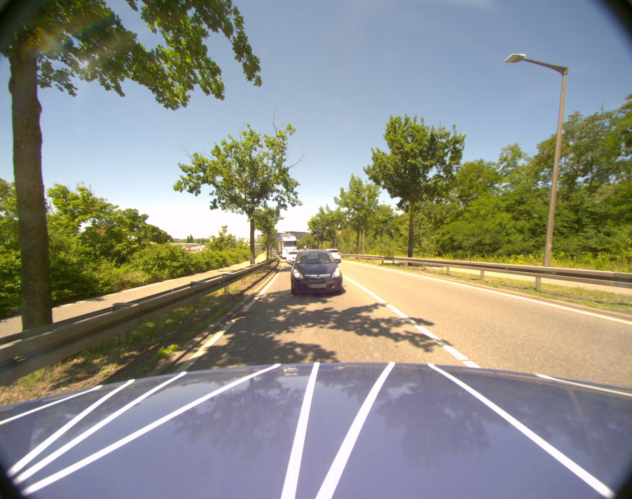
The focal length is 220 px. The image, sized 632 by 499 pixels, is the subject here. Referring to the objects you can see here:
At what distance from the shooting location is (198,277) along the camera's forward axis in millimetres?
12040

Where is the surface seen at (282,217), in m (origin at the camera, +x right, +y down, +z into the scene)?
(-5.85, -5.90, 37.76)

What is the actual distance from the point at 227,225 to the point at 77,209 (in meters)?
22.9

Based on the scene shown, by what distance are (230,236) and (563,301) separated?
3061 centimetres

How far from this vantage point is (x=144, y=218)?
1787cm

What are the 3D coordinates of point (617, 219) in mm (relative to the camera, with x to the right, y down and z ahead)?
(20040, -2190, 14814)

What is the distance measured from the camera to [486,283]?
8532 mm

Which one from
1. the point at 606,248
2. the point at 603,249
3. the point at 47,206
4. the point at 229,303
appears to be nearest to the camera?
the point at 229,303

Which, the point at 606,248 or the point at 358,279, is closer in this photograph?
the point at 358,279

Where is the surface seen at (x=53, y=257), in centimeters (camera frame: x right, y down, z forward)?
(-746, 14, 627)

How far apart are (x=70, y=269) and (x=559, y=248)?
26983 mm

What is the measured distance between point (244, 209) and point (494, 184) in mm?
28202

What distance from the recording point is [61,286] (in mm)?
6089

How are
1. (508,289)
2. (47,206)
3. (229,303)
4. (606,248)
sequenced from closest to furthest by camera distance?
(229,303) < (508,289) < (47,206) < (606,248)

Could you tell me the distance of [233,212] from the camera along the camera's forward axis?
54.1 ft

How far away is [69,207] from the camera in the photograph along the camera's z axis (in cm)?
855

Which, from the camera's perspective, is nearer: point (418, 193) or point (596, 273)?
point (596, 273)

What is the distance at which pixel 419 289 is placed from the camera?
8.11 meters

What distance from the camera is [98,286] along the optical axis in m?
6.65

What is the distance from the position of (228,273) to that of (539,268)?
17480 millimetres

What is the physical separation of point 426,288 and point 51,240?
11.8 m

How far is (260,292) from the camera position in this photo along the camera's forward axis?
27.2ft
